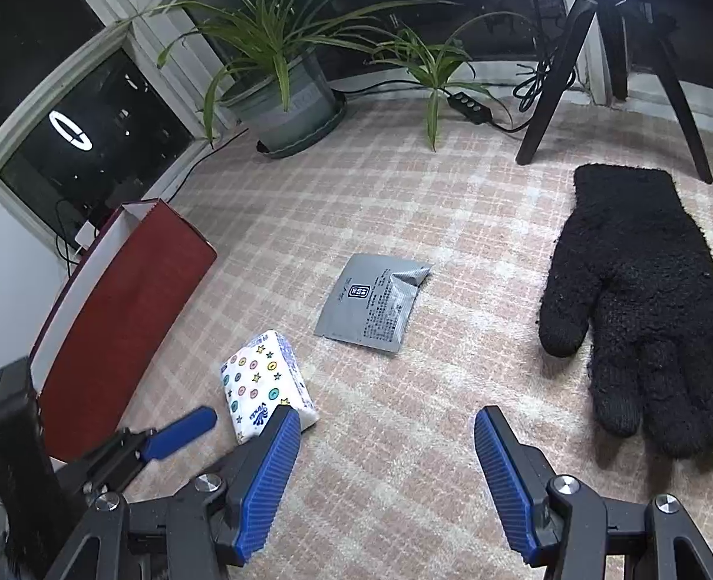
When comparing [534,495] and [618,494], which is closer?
[534,495]

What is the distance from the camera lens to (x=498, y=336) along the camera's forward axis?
0.202 metres

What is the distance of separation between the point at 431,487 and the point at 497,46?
460 mm

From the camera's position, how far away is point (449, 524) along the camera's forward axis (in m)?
0.153

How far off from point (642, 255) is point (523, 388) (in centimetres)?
10.7

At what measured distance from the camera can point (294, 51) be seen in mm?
375

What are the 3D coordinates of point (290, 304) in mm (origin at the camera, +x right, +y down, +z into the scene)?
(-55, 12, 299)

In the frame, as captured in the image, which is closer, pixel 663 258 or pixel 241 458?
pixel 241 458

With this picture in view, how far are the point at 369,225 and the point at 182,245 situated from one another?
0.209m

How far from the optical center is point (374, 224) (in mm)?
308

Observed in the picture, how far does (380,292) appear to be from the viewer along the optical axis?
0.244 metres

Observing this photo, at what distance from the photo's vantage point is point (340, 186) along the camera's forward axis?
0.369m

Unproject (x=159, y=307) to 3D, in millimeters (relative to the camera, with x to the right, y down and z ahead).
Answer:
(-217, 16, 357)

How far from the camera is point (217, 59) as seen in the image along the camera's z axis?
60.1 centimetres

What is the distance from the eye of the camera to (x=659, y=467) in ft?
0.382

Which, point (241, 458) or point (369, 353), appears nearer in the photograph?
point (241, 458)

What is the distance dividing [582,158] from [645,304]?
0.161 meters
